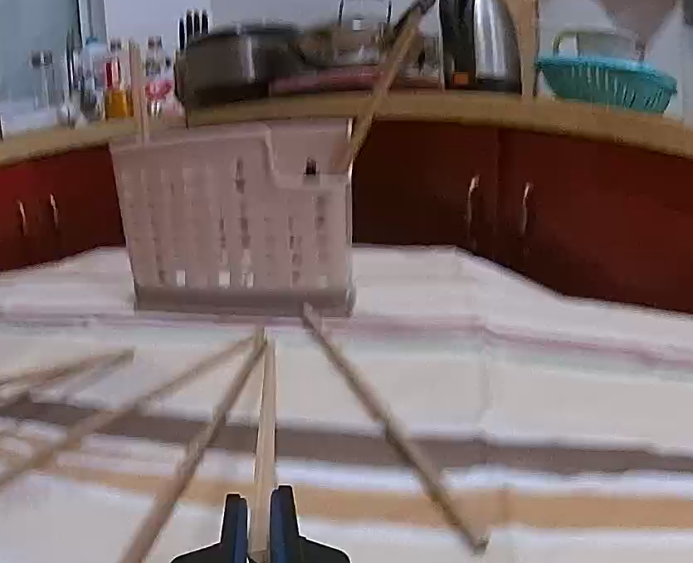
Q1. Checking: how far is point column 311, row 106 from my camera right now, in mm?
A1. 877 mm

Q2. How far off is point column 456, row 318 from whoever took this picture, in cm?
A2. 39.1 cm

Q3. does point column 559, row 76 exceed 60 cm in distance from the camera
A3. yes

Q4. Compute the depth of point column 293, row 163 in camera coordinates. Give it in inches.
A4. 16.2 in

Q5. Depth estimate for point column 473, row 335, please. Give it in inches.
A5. 14.3 in

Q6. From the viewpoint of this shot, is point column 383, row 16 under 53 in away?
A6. yes

